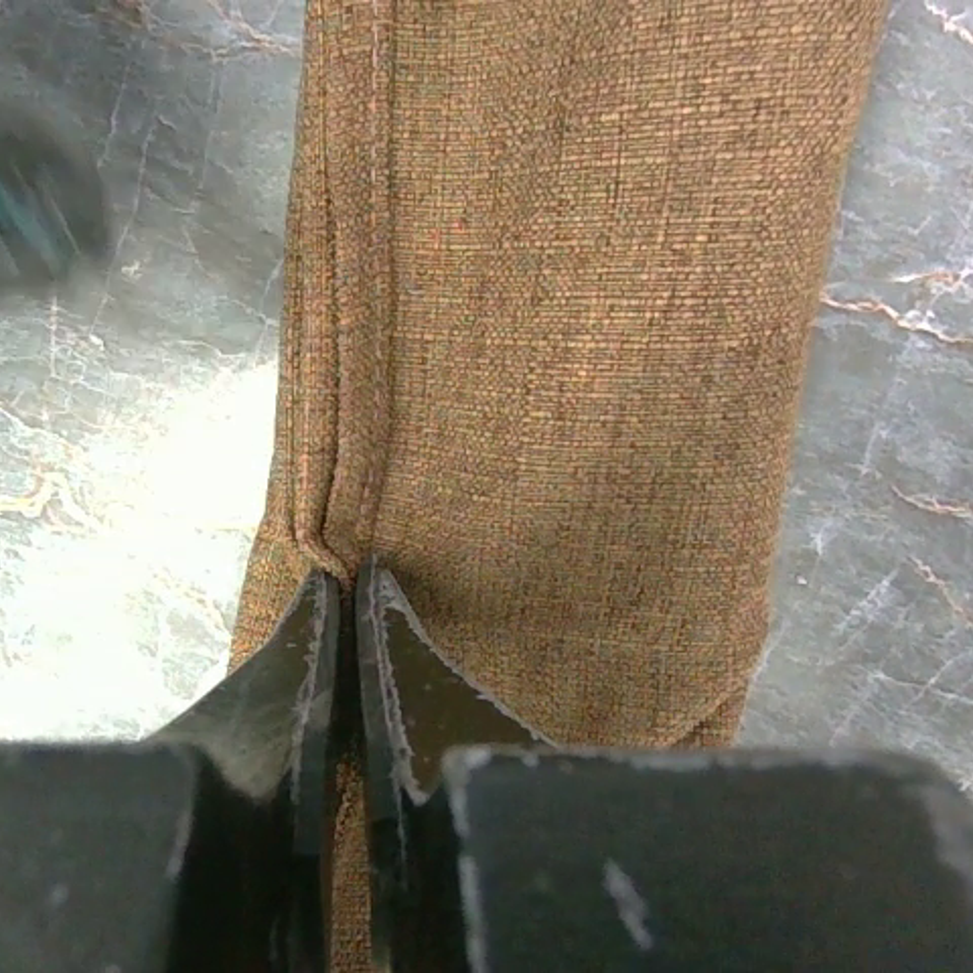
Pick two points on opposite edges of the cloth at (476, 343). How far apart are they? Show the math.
True size ≈ 8.1 cm
Edge pixels: (283, 321), (799, 380)
Size in pixels = √((799 − 283)² + (380 − 321)²) = 519 px
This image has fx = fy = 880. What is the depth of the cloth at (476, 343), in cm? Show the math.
Depth = focal length × true size / size in pixels = 880 × 8.1 / 519 = 13.7 cm
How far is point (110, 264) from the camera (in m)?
0.162
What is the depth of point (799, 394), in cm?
14.0
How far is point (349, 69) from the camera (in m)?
0.136
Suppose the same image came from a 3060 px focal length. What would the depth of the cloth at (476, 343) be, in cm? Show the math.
Depth = focal length × true size / size in pixels = 3060 × 8.1 / 519 = 47.8 cm
